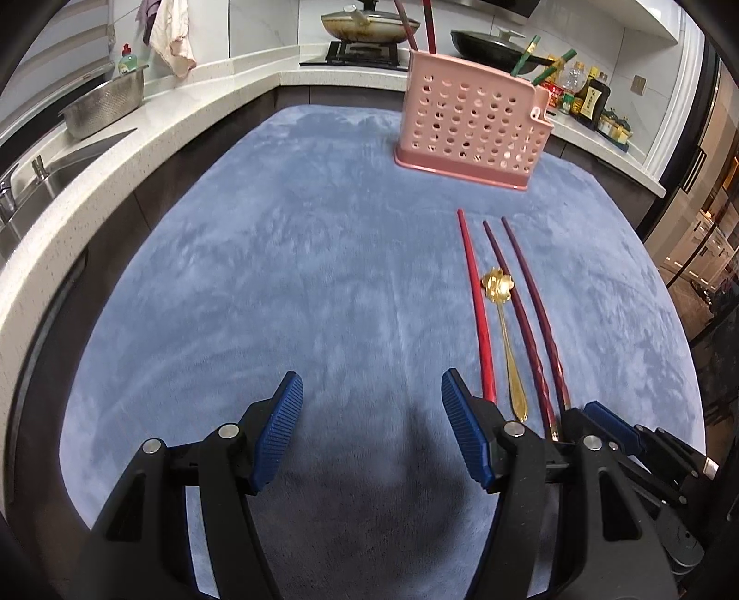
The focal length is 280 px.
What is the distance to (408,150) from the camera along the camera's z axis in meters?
0.30

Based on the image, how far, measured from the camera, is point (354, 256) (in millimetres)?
222

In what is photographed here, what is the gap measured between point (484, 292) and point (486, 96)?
213 millimetres

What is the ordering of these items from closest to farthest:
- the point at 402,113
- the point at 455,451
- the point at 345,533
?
the point at 345,533 → the point at 455,451 → the point at 402,113

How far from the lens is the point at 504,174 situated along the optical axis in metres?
0.31

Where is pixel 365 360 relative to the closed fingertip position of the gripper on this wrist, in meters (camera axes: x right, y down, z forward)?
(-0.003, 0.003, 0.042)

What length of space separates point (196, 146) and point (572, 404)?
0.56 meters

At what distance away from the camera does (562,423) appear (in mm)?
149

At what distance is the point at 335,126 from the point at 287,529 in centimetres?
47.9

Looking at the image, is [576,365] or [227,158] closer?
[576,365]

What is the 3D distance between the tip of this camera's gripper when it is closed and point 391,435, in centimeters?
4.7

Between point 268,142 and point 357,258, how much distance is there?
0.26 m

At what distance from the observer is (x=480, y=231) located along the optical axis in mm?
259

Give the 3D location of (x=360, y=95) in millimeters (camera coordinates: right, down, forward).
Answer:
(-23, -503, 569)

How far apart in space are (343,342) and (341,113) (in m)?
0.44

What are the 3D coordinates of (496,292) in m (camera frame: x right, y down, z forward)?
(0.097, -0.005, 0.205)

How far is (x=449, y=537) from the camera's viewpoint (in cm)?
11.1

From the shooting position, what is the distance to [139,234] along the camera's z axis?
0.898 ft

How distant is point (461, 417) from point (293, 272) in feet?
0.52

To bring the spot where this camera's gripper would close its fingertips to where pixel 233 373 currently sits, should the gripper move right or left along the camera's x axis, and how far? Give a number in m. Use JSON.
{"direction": "left", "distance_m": 0.085}

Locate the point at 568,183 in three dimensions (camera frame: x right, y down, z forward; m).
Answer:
(0.346, -0.202, 0.378)

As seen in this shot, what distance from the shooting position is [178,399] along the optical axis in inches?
5.61

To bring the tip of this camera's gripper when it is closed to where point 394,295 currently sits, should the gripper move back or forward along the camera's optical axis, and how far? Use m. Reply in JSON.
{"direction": "forward", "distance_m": 0.073}

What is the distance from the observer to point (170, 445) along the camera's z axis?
0.12m

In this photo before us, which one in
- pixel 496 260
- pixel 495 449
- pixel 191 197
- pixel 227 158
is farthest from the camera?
pixel 227 158

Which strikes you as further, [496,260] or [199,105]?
[199,105]

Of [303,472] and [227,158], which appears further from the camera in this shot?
[227,158]
